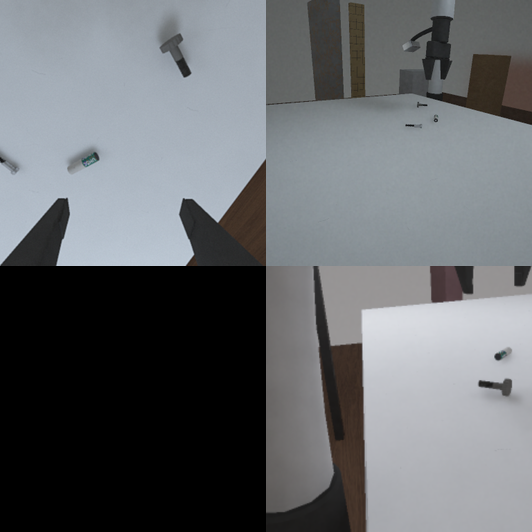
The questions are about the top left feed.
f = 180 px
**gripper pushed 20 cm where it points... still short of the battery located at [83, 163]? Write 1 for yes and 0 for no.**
0

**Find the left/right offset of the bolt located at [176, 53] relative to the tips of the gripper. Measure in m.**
0.059 m right

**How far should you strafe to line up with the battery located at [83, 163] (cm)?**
5.3 cm left

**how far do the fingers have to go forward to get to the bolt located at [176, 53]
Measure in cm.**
11.0 cm

